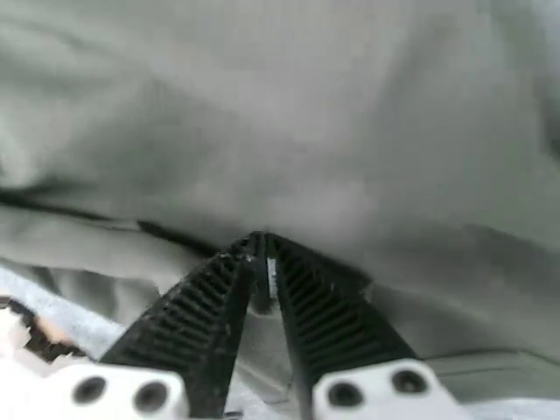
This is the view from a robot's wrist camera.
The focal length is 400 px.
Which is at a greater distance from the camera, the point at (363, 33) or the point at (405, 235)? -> point at (405, 235)
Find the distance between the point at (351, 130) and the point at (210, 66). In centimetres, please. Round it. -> 4
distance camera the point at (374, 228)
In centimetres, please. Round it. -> 12
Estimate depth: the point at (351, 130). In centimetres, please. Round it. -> 10
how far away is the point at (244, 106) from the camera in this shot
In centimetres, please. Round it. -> 11
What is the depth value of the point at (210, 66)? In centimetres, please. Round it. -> 11
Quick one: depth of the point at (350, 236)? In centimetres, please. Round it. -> 12
